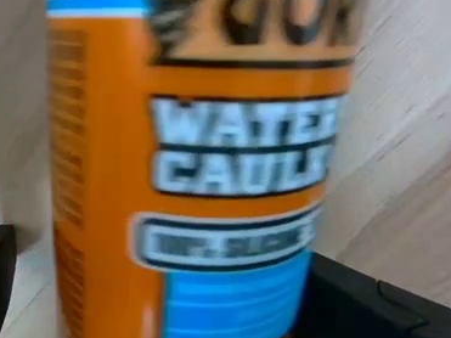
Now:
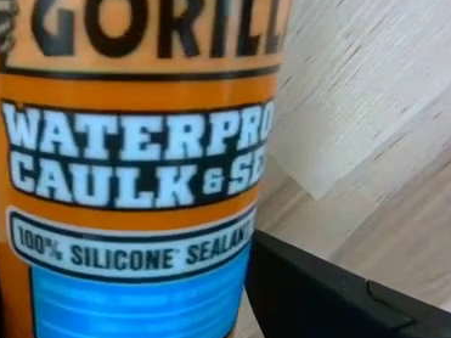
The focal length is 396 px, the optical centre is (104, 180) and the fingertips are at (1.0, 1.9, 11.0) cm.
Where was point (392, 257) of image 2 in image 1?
[397, 258]
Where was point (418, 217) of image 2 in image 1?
[424, 218]
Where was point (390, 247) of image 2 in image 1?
[396, 248]
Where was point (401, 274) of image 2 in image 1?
[408, 275]
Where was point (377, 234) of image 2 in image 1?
[382, 234]
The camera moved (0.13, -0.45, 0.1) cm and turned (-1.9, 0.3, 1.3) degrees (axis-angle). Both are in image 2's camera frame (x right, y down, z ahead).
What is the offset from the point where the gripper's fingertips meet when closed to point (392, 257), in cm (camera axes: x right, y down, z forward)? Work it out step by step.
Match in image 1: (397, 258)
Lens distortion: small
Corrected for the turn = (397, 258) rotated by (1.9, -0.3, -1.3) degrees = (394, 238)
Disparity in y = 238 - 257 = -19 px
Pixels from centre = 238 - 180 = 58 px
Depth = (focal length * move down - pixels from centre * move ahead) / disparity = (396 * (-0.45) - 58 * 0.1) / (-19) = (-178.2 - 5.8) / (-19) = -184 / (-19) = 9.7 cm
Right of the camera = (x - centre x) * depth / focal length = (392 - 104) * 9.7 / 396 = 7.1 cm
Down from the camera = (y - centre y) * depth / focal length = (257 - 180) * 9.7 / 396 = 1.9 cm
From the fingertips = (right, down, depth) - fingertips = (7.1, 1.9, 9.7) - (1.0, 1.9, 11.0) = (6.1, 0.0, -1.3) cm
Between the fingers? no
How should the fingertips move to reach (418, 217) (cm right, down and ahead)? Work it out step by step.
Match in image 1: (424, 218)
Lens distortion: small
Corrected for the turn = (424, 218) rotated by (1.9, -0.3, -1.3) degrees = (420, 197)
Disparity in y = 197 - 217 = -20 px
Pixels from centre = 197 - 180 = 17 px
Depth = (focal length * move down - pixels from centre * move ahead) / disparity = (396 * (-0.45) - 17 * 0.1) / (-20) = (-178.2 - 1.7) / (-20) = -179.9 / (-20) = 9.0 cm
Right of the camera ≈ 7.3 cm
Down from the camera ≈ 0.9 cm
From the fingertips = (right, down, depth) - fingertips = (7.3, 0.9, 9.0) - (1.0, 1.9, 11.0) = (6.3, -1.0, -2.0) cm
Between the fingers? no
